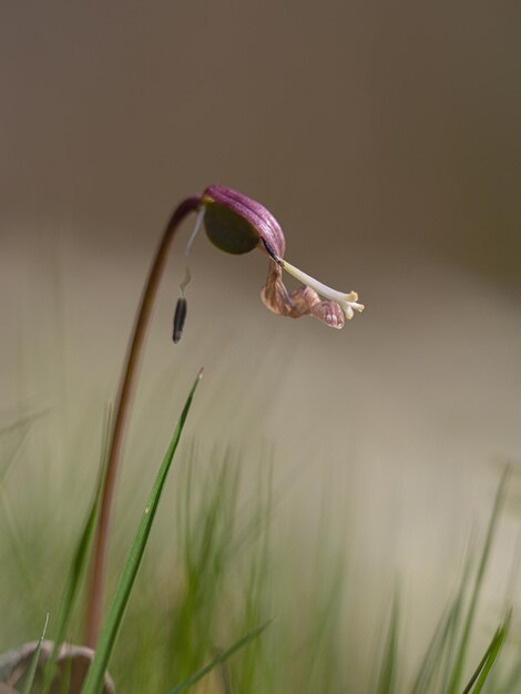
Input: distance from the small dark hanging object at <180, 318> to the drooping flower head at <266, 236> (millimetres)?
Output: 17 millimetres.
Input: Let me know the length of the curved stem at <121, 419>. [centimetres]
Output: 6.4 centimetres.
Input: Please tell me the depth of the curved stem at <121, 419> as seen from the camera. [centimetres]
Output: 18.8 centimetres.
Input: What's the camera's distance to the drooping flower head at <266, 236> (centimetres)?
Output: 18.8 centimetres.
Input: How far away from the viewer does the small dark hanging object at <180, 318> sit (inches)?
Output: 7.4 inches.
